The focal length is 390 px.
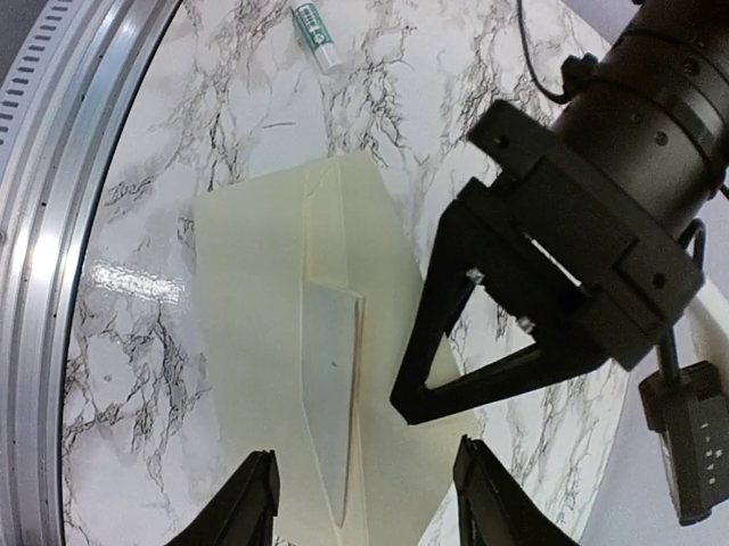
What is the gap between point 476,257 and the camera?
0.111m

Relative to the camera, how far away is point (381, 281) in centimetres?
15.1

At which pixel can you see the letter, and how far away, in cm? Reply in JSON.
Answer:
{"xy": [332, 388], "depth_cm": 16.4}

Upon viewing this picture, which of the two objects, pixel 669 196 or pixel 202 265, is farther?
pixel 202 265

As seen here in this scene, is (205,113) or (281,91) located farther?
(281,91)

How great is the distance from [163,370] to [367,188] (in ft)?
0.700

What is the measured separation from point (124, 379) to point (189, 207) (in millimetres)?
139

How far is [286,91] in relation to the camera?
0.306m

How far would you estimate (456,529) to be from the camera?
0.365 m

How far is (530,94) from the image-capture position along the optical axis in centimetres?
42.1

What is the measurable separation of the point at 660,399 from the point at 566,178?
8.4cm

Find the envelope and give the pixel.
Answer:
[245, 320]

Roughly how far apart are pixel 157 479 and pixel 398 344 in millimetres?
247

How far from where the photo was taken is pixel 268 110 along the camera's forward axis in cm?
30.0

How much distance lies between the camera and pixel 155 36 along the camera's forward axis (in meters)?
0.263

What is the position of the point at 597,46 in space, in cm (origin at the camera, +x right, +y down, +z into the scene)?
(41.3, -38.4, 50.6)

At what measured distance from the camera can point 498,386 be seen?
0.385 ft

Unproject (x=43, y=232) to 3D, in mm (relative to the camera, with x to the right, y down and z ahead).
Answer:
(-235, -29, 231)

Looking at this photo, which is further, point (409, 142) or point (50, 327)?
point (409, 142)
